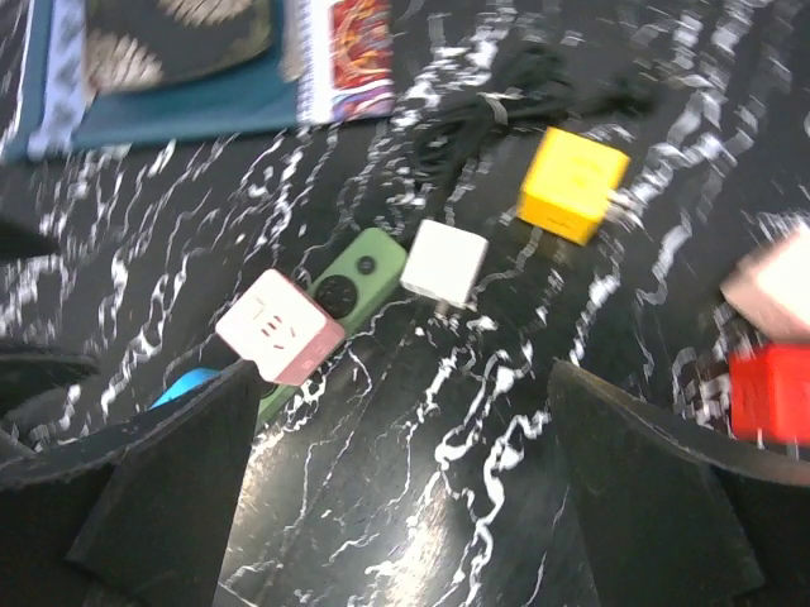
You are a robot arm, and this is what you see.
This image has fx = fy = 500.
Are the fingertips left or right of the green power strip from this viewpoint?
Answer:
right
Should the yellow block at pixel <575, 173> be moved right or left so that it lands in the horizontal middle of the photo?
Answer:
left
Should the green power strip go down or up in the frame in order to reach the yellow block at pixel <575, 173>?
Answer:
up
